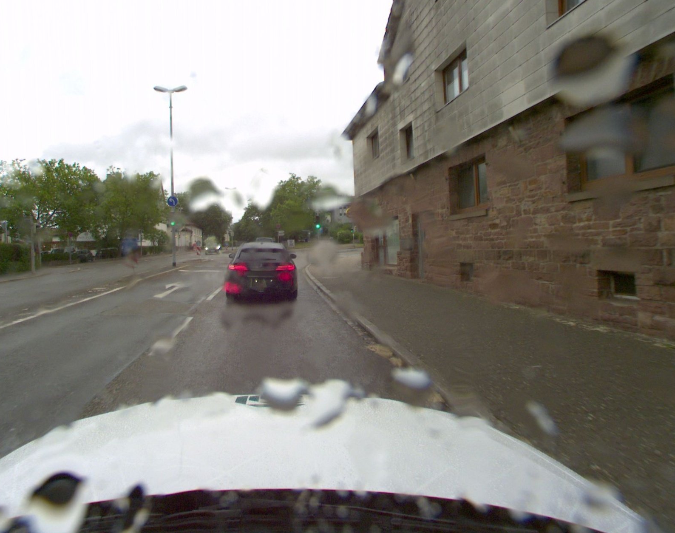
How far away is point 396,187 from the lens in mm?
14743

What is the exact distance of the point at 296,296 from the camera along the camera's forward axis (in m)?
10.1

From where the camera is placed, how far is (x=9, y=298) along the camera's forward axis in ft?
34.3

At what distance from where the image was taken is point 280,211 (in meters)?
74.9

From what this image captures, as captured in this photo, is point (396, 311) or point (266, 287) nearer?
point (396, 311)

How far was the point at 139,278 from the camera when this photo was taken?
49.3 ft

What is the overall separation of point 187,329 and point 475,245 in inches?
263

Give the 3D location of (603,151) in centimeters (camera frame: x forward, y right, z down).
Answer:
(708, 396, -177)

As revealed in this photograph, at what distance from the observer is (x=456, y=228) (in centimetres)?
1086

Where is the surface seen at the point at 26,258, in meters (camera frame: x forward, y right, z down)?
(23.03, -19.71, -0.44)

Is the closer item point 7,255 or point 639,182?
point 639,182

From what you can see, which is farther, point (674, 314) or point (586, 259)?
point (586, 259)

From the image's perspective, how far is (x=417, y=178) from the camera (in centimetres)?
1299

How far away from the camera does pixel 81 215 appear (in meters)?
42.4

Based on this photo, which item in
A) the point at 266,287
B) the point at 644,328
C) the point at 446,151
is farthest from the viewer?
the point at 446,151

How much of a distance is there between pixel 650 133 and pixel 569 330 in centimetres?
278

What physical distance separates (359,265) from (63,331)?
16994 millimetres

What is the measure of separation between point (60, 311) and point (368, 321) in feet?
21.4

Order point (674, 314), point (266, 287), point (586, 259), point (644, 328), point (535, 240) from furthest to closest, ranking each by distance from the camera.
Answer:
point (266, 287), point (535, 240), point (586, 259), point (644, 328), point (674, 314)

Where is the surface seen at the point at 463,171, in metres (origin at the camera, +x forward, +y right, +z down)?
(10.98, 3.04, -2.38)

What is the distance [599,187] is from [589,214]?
0.45 m

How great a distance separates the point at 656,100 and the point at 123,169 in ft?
157

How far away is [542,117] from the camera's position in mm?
7764
